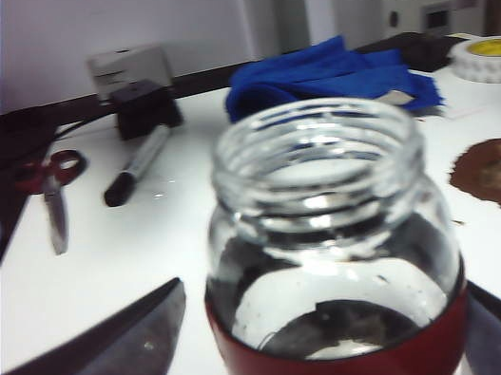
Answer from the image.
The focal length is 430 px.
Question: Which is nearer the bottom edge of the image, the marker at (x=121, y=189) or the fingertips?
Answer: the fingertips

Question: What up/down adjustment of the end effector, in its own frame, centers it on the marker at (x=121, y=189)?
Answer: 108 mm down

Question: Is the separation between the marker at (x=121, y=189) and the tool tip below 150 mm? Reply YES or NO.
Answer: NO

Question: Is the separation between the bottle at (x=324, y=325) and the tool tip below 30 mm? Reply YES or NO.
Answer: YES

